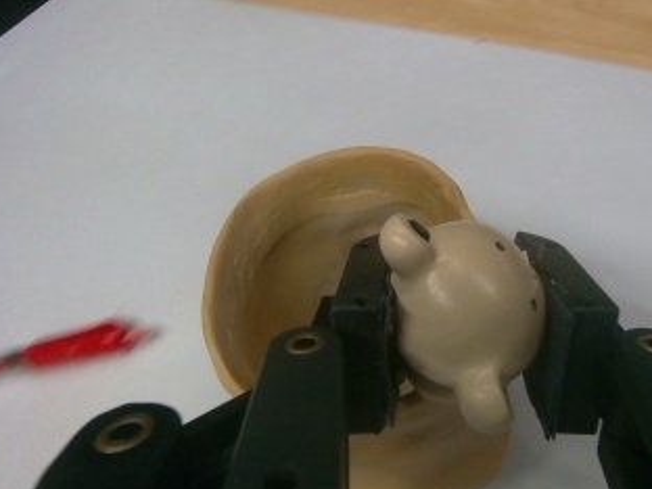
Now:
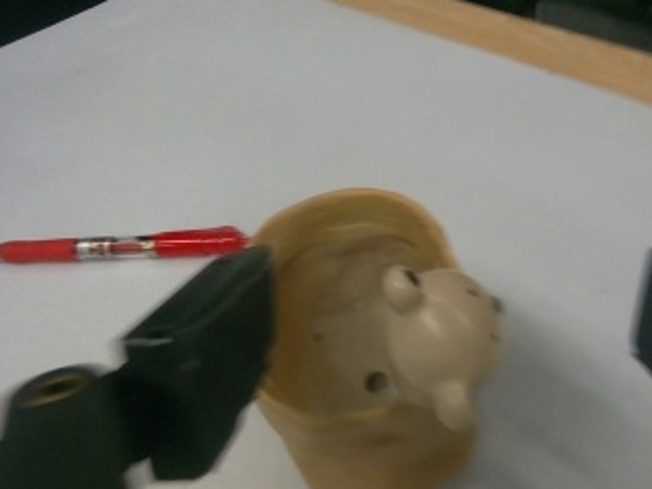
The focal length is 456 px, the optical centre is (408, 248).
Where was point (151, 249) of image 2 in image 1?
[25, 363]
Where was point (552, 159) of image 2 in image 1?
[488, 157]
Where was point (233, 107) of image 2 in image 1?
[121, 156]
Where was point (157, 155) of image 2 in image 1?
[41, 233]
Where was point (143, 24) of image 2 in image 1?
[25, 68]
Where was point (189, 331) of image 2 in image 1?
on the gripper
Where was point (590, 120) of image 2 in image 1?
[531, 94]
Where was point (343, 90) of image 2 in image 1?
[243, 111]
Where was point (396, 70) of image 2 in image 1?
[301, 72]
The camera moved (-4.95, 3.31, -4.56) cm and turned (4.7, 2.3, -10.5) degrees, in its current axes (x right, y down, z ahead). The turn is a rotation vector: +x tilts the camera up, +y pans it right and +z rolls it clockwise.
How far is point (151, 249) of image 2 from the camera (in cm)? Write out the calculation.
Same point in image 1: (25, 363)
Lens distortion: small
With the camera's turn undone = (25, 363) rotated by (-4.7, -2.3, 10.5) degrees = (-34, 330)
Disparity in x = -34 − 151 = -185 px
Pixels from centre = -34 − 408 = -442 px
Depth = (focal length × move right − pixels from centre × move ahead) / disparity = (456 × (-4.95) − (-442) × (-4.56)) / (-185) = (-2257.2 − 2015.52) / (-185) = -4272.72 / (-185) = 23.1 cm
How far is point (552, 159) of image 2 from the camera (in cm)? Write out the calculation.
Same point in image 1: (488, 157)
Lens distortion: small
With the camera's turn undone = (488, 157) rotated by (-4.7, -2.3, 10.5) degrees = (480, 210)
Disparity in x = 480 − 552 = -72 px
Pixels from centre = 480 − 408 = 72 px
Depth = (focal length × move right − pixels from centre × move ahead) / disparity = (456 × (-4.95) − 72 × (-4.56)) / (-72) = (-2257.2 − (-328.32)) / (-72) = -1928.88 / (-72) = 26.8 cm
